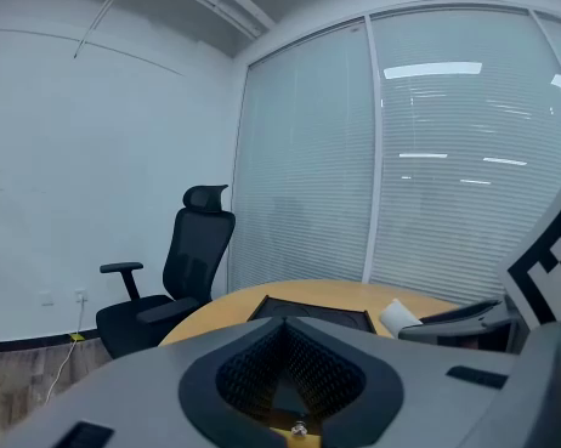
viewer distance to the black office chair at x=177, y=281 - 0.96 metres
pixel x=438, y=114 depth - 0.61 metres
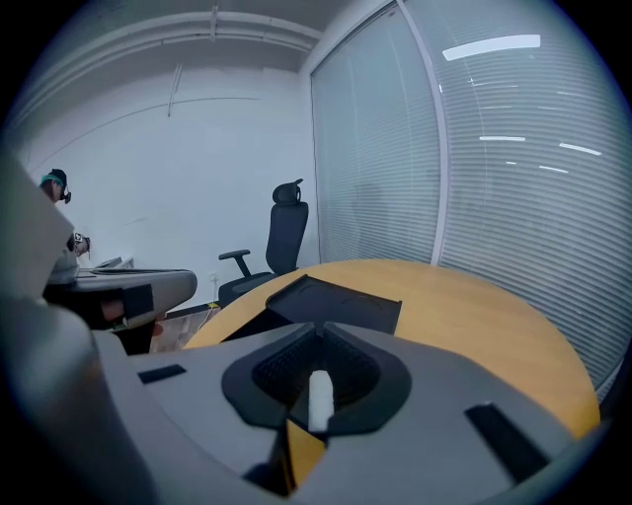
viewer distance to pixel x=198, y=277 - 1.30 metres
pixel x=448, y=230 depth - 0.52 metres
